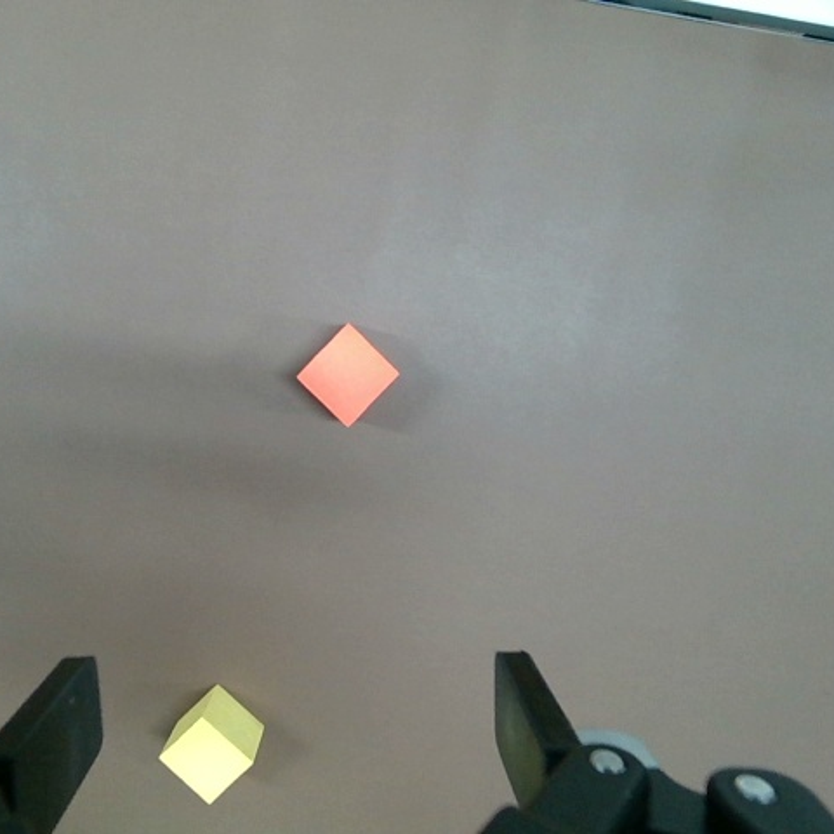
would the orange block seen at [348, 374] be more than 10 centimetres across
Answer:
Nope
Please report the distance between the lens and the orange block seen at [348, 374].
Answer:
54.6 centimetres
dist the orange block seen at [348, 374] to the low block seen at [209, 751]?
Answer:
36.3 centimetres
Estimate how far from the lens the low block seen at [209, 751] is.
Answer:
60.2 centimetres
